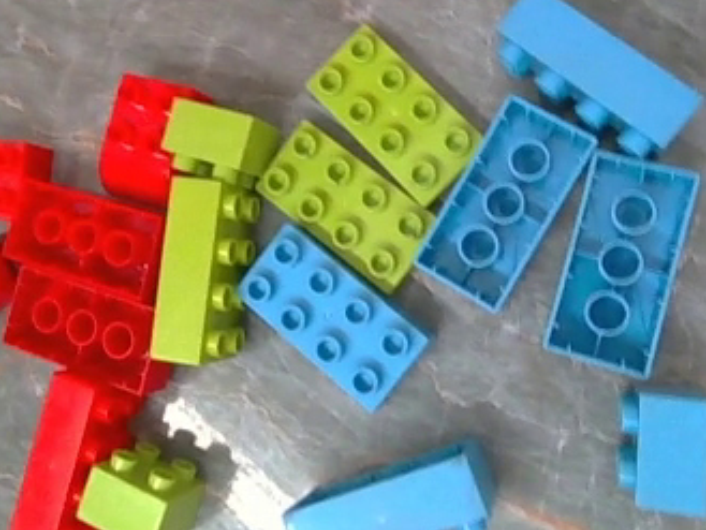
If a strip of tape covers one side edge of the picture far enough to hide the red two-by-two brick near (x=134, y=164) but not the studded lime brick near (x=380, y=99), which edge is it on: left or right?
left
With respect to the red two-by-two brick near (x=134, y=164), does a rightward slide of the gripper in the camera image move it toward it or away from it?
away from it
